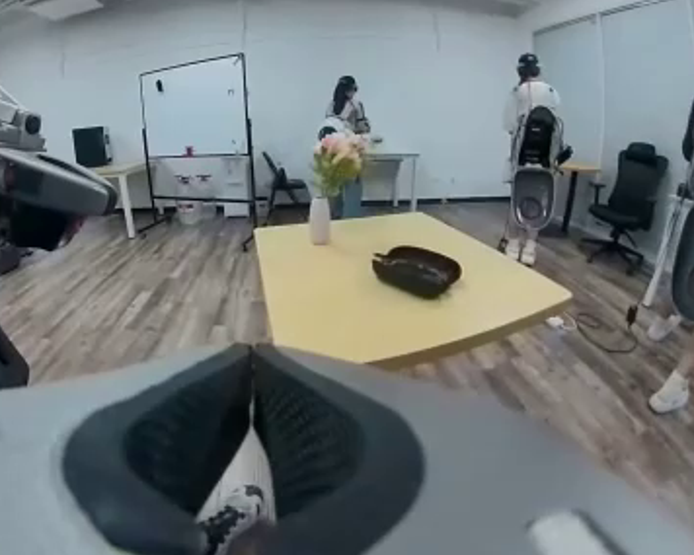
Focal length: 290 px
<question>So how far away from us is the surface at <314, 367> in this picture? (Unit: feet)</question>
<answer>0.3</answer>
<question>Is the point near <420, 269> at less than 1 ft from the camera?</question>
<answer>No</answer>
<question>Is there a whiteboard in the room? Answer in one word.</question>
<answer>Yes</answer>
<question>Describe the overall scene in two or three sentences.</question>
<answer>A wide-angle view shows a room with pale walls and a wood-look floor, with a yellow-topped table in the middle holding a vase of flowers and a dark, shallow container. Behind it are a whiteboard on a black frame, desks, black chairs and people standing around the room. Grey and black equipment fills the bottom of the view.</answer>
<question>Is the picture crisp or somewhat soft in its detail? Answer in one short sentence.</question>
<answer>The picture is somewhat soft, with fine details blurred.</answer>
